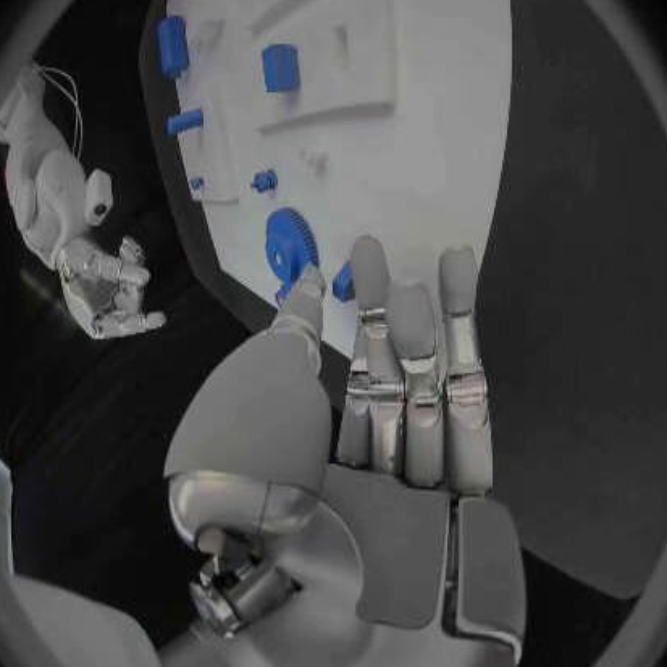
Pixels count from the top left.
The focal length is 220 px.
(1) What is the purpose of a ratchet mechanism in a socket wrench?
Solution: It allows the wrench to turn a fastener in one direction while swinging back freely in the other, so the tool need not be repositioned after each stroke.
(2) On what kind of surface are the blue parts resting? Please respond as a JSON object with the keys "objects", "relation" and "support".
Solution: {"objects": "blue parts", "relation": "on", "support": "white surface"}
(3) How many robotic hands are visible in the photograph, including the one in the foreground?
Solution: Two robotic hands are visible.
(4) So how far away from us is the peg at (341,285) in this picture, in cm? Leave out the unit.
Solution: 13.2
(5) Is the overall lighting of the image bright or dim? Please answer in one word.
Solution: Dim
